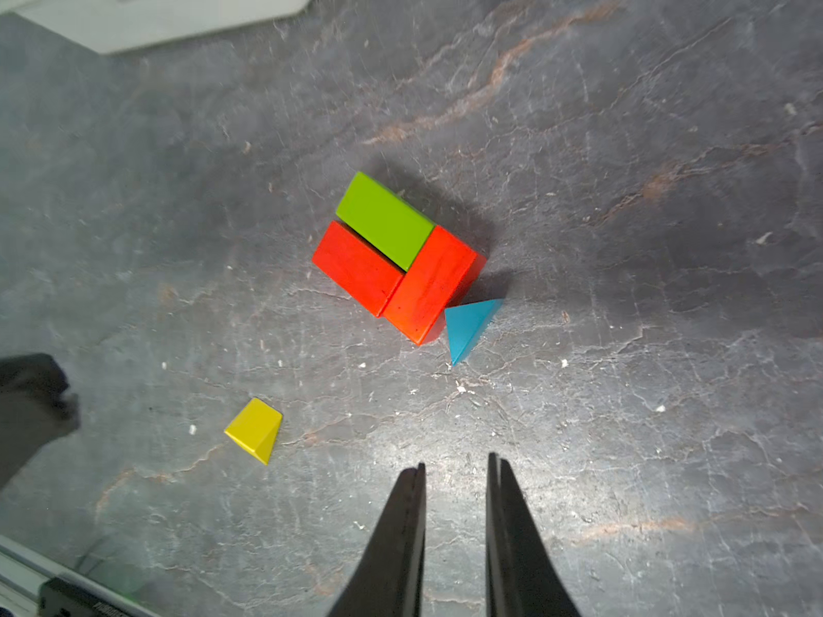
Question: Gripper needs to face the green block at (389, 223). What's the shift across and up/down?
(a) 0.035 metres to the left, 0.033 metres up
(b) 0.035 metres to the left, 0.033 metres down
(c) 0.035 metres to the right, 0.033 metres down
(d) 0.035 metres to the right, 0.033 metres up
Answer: a

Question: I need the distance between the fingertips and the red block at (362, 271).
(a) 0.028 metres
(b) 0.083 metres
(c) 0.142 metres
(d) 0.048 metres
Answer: c

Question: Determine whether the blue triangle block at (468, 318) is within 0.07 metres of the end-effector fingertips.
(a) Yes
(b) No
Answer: b

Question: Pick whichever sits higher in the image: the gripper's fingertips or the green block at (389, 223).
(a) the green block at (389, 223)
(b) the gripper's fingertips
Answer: a

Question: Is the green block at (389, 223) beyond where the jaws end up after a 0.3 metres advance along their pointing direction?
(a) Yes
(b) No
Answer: b

